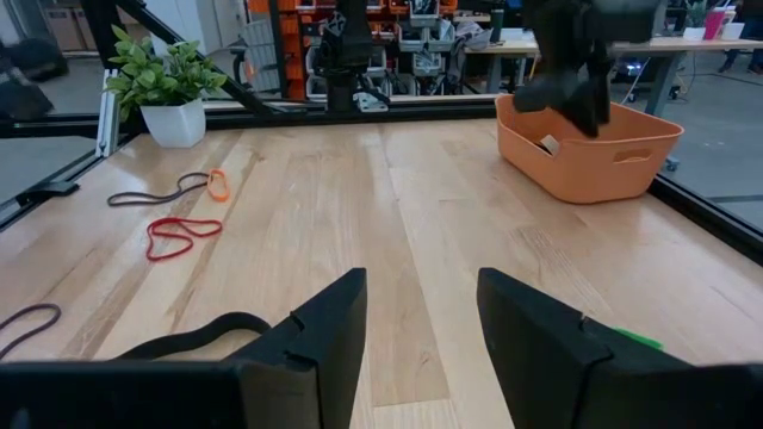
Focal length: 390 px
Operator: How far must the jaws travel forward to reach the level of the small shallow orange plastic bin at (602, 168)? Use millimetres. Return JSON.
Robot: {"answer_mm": 296}
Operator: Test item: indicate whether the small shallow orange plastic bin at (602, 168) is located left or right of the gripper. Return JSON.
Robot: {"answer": "right"}
